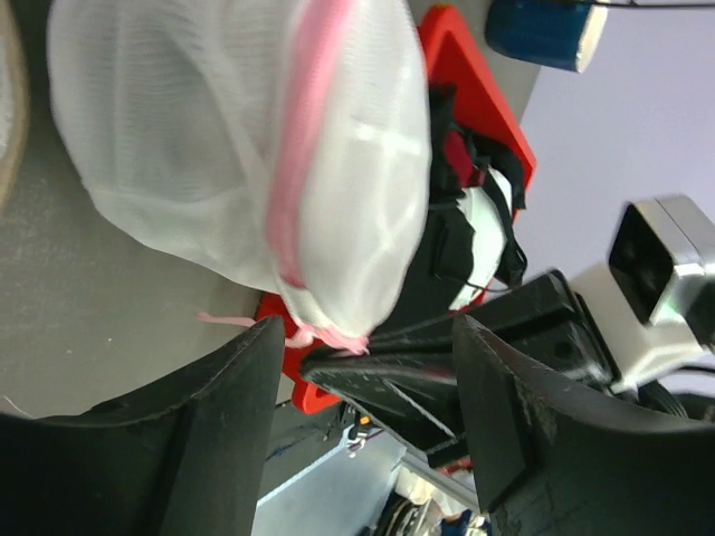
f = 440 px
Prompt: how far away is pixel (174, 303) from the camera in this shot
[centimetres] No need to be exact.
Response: 28 cm

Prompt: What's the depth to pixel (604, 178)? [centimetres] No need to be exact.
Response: 76 cm

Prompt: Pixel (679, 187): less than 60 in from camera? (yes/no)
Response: yes

